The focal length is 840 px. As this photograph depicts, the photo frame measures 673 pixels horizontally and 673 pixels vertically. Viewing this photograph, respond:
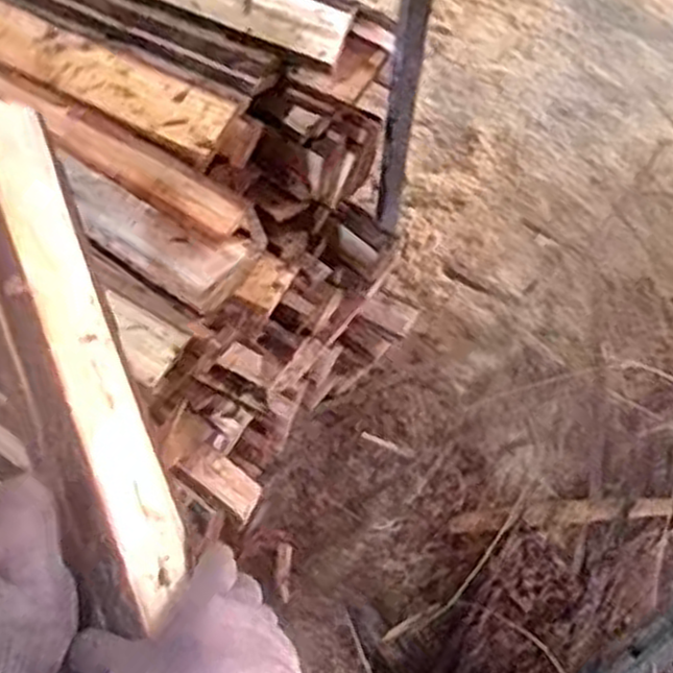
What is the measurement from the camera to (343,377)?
1.367 metres

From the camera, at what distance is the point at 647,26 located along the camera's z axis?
6.526ft

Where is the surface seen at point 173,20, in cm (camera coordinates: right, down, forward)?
(-19.0, -36.7, 98.4)

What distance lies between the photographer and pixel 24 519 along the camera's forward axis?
0.481 m

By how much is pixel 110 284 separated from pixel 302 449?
738mm

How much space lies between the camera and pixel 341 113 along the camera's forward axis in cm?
103.9

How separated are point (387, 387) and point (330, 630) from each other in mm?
460

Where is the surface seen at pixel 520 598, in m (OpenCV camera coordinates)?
(0.318, 0.455, 1.458)

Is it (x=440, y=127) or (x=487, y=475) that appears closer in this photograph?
(x=487, y=475)

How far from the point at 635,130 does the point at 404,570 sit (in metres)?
1.087

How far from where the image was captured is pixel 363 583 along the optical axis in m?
1.463

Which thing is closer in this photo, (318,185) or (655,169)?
(318,185)

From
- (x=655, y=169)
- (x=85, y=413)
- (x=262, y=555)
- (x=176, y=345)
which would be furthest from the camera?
(x=655, y=169)

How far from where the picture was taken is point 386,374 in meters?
1.621

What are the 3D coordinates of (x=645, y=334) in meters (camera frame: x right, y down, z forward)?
(0.593, -0.003, 1.654)

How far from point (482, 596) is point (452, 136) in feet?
3.306

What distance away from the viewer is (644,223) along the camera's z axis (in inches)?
69.82

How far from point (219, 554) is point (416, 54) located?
63.8 centimetres

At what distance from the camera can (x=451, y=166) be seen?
72.56 inches

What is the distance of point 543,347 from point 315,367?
0.549 metres

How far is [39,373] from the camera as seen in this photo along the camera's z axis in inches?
21.59

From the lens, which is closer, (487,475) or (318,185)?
(318,185)

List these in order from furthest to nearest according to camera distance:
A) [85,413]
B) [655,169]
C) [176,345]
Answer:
[655,169] > [176,345] > [85,413]
